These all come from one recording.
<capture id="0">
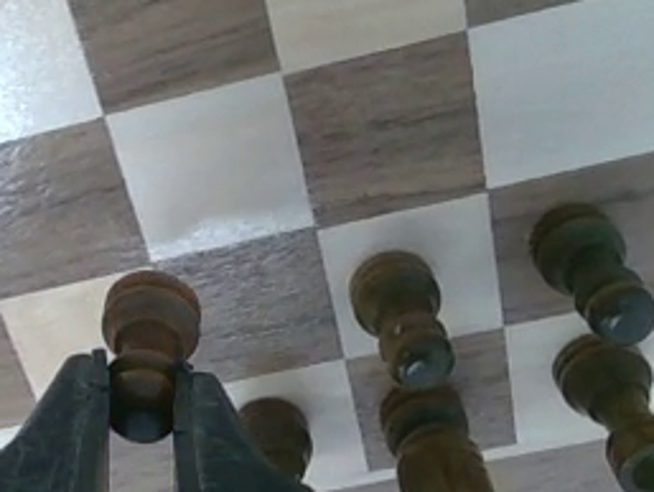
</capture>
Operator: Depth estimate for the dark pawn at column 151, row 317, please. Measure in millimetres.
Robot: Estimated at 151 mm.
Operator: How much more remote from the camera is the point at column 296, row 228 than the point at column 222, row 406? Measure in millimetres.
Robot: The point at column 296, row 228 is 60 mm farther back.
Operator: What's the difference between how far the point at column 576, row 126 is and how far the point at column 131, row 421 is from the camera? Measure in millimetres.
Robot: The point at column 576, row 126 is 44 mm farther back.
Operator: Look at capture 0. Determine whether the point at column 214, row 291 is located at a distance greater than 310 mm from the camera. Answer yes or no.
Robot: no
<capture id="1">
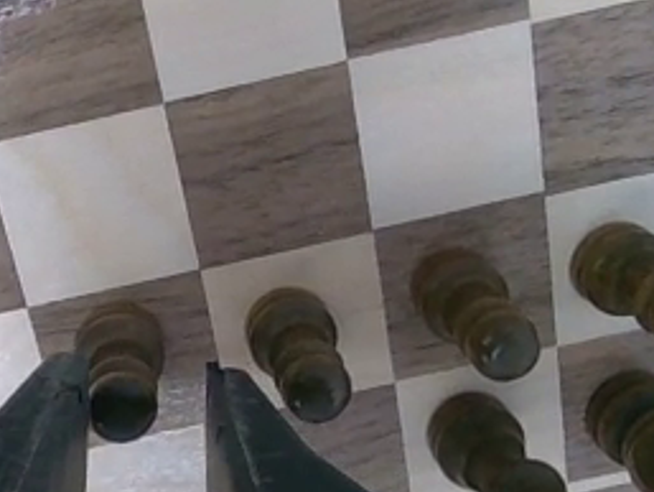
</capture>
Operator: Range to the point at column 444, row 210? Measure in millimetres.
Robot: Somewhere near 177 mm.
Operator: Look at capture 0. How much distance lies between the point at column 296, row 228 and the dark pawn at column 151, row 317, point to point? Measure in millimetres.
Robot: It comes to 39 mm.
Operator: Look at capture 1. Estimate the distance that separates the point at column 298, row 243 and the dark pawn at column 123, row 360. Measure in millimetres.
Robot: roughly 38 mm
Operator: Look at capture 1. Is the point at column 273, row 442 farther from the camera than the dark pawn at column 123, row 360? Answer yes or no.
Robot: no
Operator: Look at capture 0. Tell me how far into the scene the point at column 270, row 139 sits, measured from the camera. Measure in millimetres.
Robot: Roughly 171 mm.
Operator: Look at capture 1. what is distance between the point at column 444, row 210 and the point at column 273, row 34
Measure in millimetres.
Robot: I get 43 mm.
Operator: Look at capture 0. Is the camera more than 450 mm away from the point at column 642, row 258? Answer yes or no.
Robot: no
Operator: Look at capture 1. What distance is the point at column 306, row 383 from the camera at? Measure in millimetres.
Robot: The depth is 153 mm.
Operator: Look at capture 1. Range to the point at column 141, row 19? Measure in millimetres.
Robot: About 155 mm.
